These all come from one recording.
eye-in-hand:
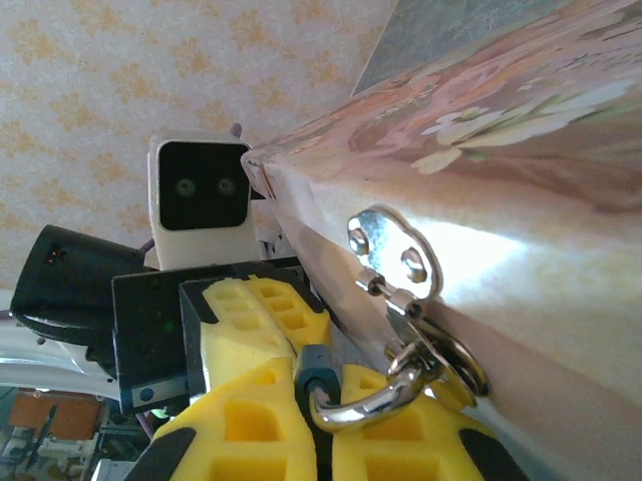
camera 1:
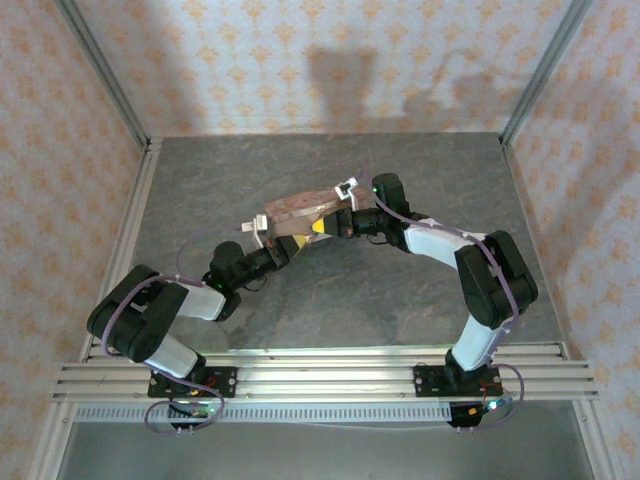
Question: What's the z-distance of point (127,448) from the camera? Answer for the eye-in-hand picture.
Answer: 342.9 cm

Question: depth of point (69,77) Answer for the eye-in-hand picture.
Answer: 54.9 cm

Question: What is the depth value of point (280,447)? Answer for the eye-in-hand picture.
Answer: 6.2 cm

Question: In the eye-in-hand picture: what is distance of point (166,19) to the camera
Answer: 54.4 cm

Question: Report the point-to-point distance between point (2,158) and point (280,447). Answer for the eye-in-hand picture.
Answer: 71.6 cm

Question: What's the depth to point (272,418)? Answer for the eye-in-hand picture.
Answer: 7.2 cm

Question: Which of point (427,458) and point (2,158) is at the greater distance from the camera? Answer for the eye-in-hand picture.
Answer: Point (2,158)

